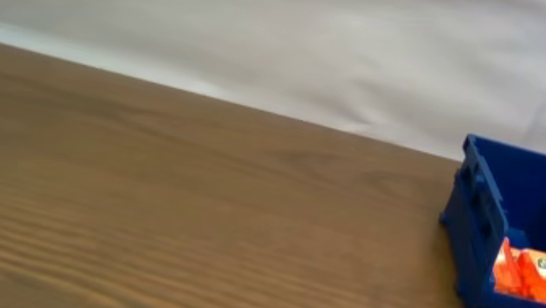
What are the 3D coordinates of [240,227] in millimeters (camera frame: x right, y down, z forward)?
(-25, 59, 413)

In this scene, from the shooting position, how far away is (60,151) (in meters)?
0.459

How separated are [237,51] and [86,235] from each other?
29.0cm

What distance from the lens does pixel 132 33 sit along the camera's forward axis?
23.61 inches

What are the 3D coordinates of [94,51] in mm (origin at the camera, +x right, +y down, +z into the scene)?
(-202, -115, 617)

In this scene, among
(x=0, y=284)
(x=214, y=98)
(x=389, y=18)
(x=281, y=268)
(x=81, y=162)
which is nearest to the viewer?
(x=0, y=284)

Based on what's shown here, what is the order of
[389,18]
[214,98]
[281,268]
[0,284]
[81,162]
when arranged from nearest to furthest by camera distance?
[0,284] < [281,268] < [81,162] < [389,18] < [214,98]

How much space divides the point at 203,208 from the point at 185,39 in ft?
0.784

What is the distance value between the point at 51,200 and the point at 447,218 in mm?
331

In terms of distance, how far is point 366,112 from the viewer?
1.944 ft

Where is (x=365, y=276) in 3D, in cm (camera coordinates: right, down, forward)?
(7.0, 9.2, 38.8)

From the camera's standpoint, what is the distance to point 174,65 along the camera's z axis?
608mm

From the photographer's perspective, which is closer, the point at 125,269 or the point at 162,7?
the point at 125,269

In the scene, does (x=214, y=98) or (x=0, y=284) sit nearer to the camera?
(x=0, y=284)

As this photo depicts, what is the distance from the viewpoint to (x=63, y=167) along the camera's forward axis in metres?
0.437

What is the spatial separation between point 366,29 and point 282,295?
12.29 inches

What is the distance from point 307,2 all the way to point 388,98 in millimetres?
133

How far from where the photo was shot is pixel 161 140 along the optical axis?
1.678 feet

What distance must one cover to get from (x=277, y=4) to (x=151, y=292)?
1.112ft

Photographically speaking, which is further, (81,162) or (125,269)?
(81,162)

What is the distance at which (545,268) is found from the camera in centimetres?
37.9

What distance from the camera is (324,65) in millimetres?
576

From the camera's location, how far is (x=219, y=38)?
58.3 centimetres
